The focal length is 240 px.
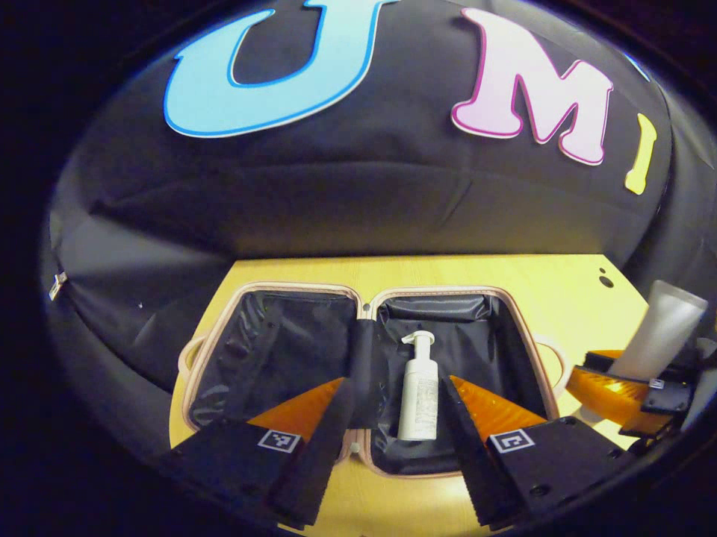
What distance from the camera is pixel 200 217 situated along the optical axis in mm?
379

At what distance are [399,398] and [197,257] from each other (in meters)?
0.54

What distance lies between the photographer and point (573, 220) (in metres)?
0.38

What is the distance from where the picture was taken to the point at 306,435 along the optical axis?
7.6cm

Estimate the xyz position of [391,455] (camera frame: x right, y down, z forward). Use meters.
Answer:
(0.025, 0.256, 0.206)

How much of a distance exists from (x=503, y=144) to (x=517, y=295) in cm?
34.6

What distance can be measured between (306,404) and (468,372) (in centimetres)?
27.1

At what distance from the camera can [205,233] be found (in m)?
0.42

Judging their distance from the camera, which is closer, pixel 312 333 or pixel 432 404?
pixel 432 404

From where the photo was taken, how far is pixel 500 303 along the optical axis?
0.33 m

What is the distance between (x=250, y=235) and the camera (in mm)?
446

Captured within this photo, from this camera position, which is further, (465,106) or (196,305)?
(196,305)

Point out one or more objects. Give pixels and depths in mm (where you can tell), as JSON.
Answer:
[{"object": "white pump bottle", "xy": [419, 388], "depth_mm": 259}, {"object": "pale tube", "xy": [659, 328]}, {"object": "small suitcase", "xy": [365, 363], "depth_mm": 272}, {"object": "pale wooden table", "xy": [562, 291], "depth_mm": 414}]

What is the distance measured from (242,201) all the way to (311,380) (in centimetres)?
32.5

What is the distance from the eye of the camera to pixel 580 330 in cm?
32.3

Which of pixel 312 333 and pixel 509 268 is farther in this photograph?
pixel 509 268

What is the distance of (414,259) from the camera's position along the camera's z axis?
532 millimetres

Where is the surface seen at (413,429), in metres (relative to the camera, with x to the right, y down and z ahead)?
(0.052, 0.209, 0.212)
